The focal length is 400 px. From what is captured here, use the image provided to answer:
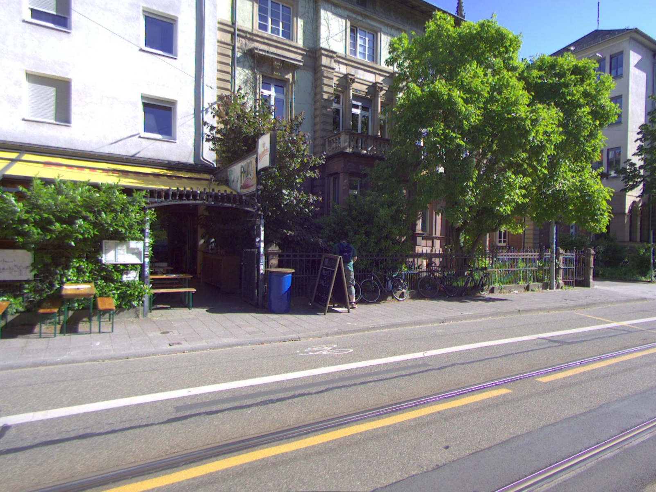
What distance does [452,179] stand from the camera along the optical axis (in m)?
11.8

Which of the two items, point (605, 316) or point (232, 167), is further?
point (232, 167)

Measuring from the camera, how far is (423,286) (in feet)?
43.3

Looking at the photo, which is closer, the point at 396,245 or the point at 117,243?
the point at 117,243

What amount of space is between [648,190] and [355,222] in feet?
98.5

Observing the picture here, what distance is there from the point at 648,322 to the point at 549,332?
11.1 ft

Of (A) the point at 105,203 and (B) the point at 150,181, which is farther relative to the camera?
(B) the point at 150,181

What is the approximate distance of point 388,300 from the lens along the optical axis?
1141 centimetres

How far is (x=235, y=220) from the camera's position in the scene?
11030 mm

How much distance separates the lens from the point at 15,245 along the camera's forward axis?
7.58m

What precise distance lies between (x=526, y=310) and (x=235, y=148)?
944 centimetres

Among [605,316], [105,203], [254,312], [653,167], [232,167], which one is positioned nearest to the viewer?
[105,203]

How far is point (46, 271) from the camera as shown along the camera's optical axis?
783 centimetres

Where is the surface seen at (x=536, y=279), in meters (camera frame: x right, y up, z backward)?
(8.52, -1.29, -16.45)

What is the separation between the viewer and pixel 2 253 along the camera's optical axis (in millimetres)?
7463

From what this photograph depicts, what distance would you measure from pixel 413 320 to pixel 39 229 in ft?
25.5

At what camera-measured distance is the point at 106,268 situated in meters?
8.39

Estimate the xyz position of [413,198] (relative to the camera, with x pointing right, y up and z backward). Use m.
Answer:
(2.65, 1.41, -12.45)

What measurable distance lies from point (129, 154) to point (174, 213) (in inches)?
202

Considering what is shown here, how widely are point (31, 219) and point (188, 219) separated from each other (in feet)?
28.5

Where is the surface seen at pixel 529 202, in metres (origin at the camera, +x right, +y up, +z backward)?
(7.65, 1.57, -15.27)

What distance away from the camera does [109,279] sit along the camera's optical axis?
8363 mm

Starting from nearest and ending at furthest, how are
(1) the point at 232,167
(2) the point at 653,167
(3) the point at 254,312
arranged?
(3) the point at 254,312 → (1) the point at 232,167 → (2) the point at 653,167
